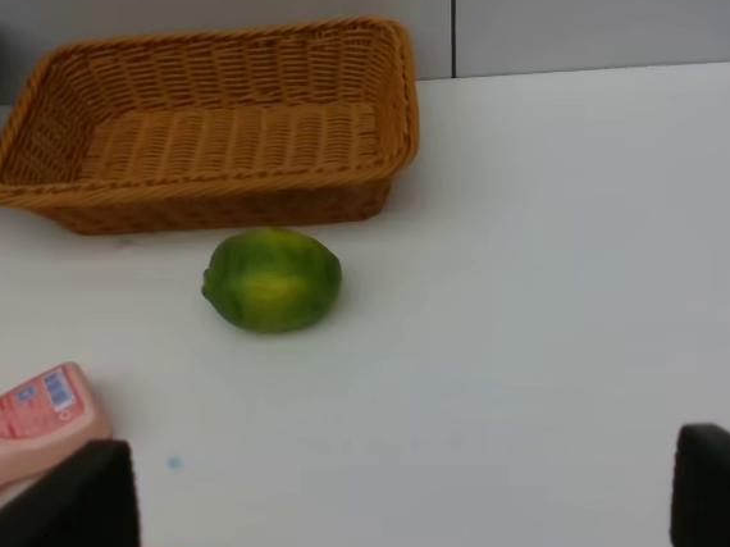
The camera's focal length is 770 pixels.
The spot at <40, 63> is at a depth of sixty-two centimetres.
The distance between the camera and the spot at <606, 199> comes out to fifty-five centimetres.
The spot at <669, 249> is at a depth of fifty-one centimetres.
Of the spot at <564, 327> and the spot at <163, 92>, nearest the camera position is the spot at <564, 327>.
The spot at <350, 432> lies at roughly forty-four centimetres from the camera.
The spot at <163, 92> and the spot at <300, 283> sit about twenty-nine centimetres from each other.
From where the picture was taken, the spot at <300, 283> is about forty-six centimetres away.
The vector from the spot at <669, 249> to the spot at <40, 63> has a length of forty-nine centimetres.
